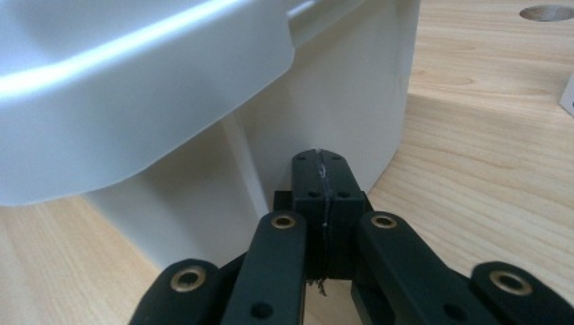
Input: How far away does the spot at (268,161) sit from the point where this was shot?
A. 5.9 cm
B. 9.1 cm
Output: B. 9.1 cm
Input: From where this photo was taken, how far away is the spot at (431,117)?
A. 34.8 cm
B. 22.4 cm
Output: B. 22.4 cm
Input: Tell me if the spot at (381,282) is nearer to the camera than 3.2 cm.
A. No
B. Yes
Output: A. No
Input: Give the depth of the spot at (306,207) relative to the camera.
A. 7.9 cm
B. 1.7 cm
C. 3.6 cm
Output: A. 7.9 cm
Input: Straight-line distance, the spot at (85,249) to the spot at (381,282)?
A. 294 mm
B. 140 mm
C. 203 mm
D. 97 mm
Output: C. 203 mm
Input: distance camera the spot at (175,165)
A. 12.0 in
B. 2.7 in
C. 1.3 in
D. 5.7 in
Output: B. 2.7 in
